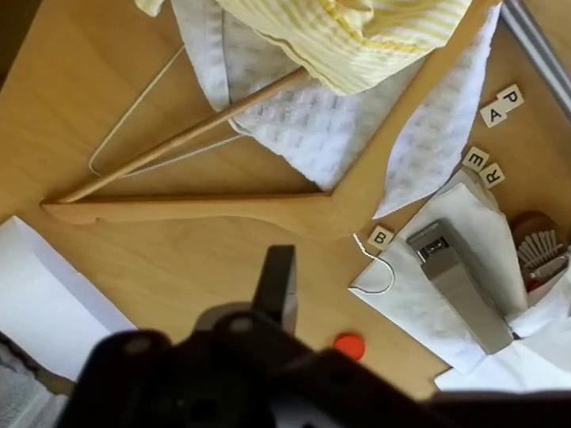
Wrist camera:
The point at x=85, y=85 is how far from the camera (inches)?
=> Depth: 19.4 in.
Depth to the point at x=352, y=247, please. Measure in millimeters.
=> Estimated at 535 mm.
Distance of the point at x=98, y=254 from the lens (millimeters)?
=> The camera is 547 mm from the point at x=98, y=254.
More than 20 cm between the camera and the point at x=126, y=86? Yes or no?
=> yes
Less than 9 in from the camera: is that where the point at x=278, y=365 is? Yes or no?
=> yes
